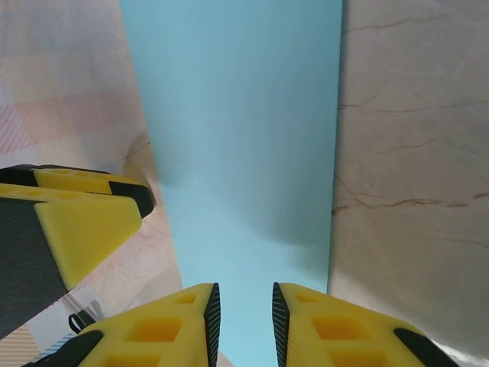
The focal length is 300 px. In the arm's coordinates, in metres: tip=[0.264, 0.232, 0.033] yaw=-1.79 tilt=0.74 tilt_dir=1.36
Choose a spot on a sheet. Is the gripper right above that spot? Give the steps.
Sheet: pixel (244, 321)
Where the gripper would land: (291, 257)
Gap right in the image ≈ -0.025 m
Gap up in the image ≈ -0.055 m
Image right, in the arm's axes = (cos(yaw), sin(yaw)) = (cos(-1.79), sin(-1.79)) = (-0.217, -0.976)
Image up, in the arm's axes = (-sin(yaw), cos(yaw)) = (0.976, -0.217)
Move = gap right · image right + gap up · image up = -0.025 · (-0.217, -0.976) + (-0.055) · (0.976, -0.217) = (-0.048, 0.036) m
New position = tip + move = (0.264, 0.232) + (-0.048, 0.036) = (0.216, 0.268) m
Distance to move = √((-0.048)² + 0.036²) = 0.060 m
Lined up (within 0.02 m)? 0.060 ≥ 0.02, so no
